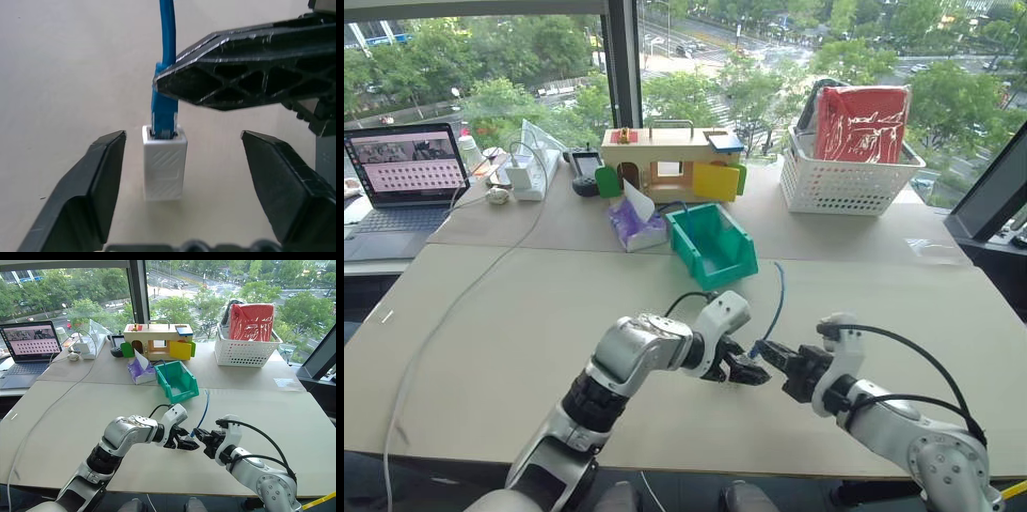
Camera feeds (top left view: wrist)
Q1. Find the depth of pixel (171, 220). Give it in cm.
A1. 11.8 centimeters

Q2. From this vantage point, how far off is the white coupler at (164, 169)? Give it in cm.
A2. 10.2 centimeters

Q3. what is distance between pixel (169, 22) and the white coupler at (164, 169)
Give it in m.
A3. 0.065 meters

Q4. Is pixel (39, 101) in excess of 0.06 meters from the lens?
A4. Yep

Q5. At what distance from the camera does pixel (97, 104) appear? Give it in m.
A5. 0.129 meters

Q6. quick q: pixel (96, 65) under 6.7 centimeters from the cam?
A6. Nope

